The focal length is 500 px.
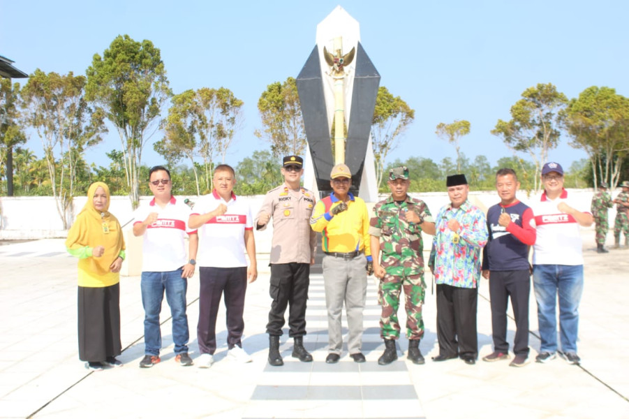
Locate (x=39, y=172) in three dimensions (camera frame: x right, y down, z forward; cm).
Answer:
(-1368, -182, 2478)

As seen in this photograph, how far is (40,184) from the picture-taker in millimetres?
24656

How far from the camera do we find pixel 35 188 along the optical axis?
73.9ft

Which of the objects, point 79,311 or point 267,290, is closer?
point 79,311

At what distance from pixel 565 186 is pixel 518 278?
29705mm

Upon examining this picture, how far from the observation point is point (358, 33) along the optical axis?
1277 centimetres

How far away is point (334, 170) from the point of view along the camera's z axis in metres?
3.58

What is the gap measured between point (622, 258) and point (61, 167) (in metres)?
21.4

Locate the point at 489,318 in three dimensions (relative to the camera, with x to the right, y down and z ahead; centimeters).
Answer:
(177, 111, 506)

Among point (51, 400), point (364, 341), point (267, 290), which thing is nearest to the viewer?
point (51, 400)

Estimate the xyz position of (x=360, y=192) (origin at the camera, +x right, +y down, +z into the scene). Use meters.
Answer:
(1.19, -0.44, 12.89)

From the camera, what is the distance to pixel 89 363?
3551 millimetres

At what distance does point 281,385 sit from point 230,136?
19.0 metres

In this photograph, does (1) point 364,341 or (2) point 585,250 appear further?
(2) point 585,250

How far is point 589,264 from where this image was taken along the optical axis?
8.78m

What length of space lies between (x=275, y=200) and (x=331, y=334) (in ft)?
3.53

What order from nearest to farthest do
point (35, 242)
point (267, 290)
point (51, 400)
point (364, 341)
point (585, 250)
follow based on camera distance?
point (51, 400) < point (364, 341) < point (267, 290) < point (585, 250) < point (35, 242)

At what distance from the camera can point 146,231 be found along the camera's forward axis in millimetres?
3648

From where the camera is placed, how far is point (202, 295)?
365cm

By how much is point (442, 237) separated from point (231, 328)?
5.63 ft

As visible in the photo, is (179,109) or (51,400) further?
(179,109)

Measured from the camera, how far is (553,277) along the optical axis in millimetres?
3619

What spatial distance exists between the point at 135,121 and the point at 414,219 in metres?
17.6
